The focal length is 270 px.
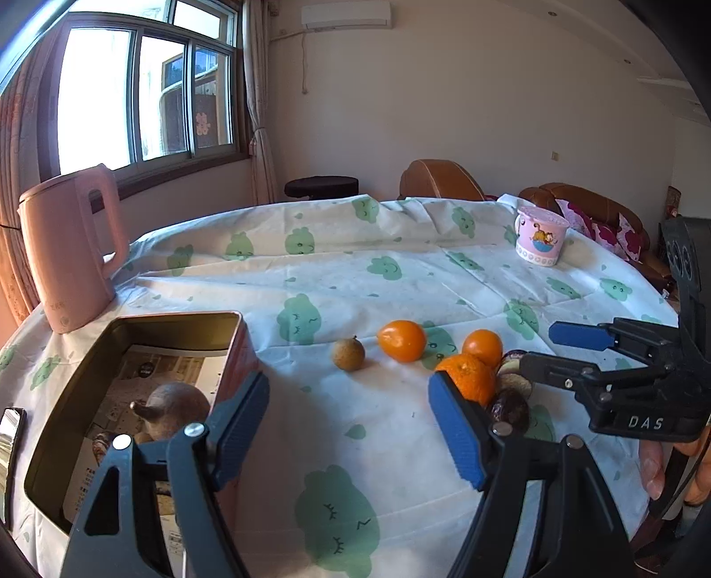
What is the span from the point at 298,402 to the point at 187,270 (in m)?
0.279

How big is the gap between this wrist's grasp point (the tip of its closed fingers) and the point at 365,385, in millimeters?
74

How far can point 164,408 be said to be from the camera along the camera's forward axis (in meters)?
0.123

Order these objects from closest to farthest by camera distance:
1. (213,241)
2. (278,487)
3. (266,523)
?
1. (266,523)
2. (278,487)
3. (213,241)

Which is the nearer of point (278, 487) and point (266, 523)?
point (266, 523)

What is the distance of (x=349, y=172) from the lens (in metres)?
2.307

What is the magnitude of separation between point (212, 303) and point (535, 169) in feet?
9.681

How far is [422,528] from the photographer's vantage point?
0.107 metres

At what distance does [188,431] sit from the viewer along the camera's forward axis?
0.069m

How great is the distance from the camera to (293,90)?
189.5 cm

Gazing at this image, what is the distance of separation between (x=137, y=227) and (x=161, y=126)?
0.708m

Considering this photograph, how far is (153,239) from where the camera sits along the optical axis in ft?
1.173

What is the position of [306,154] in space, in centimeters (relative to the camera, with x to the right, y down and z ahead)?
(-38.2, -139.2, 224.4)

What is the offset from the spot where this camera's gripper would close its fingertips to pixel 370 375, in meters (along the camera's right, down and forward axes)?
(0.018, 0.021, 0.076)

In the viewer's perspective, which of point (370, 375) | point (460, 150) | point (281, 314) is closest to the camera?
point (370, 375)

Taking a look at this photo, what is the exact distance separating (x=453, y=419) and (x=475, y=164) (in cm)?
267.9

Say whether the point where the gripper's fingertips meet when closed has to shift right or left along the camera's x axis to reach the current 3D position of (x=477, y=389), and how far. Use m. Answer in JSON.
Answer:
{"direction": "right", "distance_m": 0.083}

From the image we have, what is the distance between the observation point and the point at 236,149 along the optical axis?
6.141ft

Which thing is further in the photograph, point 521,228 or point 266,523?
point 521,228

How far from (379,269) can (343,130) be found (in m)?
2.313

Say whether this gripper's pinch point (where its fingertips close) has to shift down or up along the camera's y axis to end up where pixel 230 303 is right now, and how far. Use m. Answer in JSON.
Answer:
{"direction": "up", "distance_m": 0.036}

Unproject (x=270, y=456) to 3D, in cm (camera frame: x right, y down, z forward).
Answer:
(-4.9, 9.7, 14.8)

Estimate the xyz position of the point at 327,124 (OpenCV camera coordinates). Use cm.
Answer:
(-18.2, -163.0, 206.9)

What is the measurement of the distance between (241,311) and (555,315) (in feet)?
1.210

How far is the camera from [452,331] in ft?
0.814

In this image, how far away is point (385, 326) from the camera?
0.723 ft

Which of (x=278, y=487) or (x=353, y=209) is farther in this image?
(x=353, y=209)
